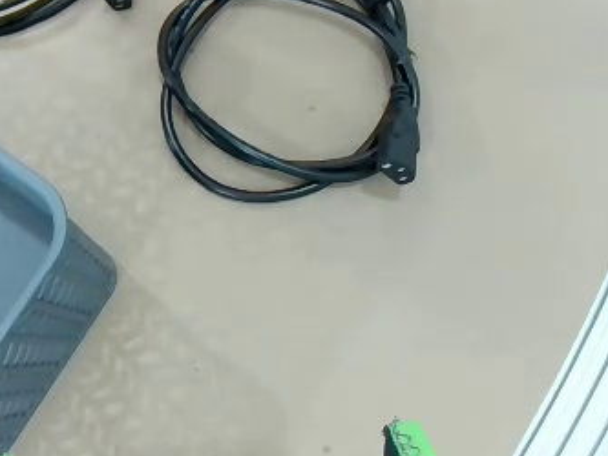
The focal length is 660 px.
estimated 3D distance, the spot at (114, 82) to the spot at (307, 245) - 157 millimeters.
the spot at (398, 159) observed depth - 348 millimeters.
depth of the spot at (599, 99) - 400 millimeters.
Euclidean distance the spot at (599, 99) to the spot at (411, 62) - 133 millimeters.
the spot at (198, 265) z distance from camera - 372 millimeters.
camera-to-spot at (114, 82) distance - 394 millimeters.
line length the spot at (398, 159) to the spot at (152, 0) - 193 millimeters.
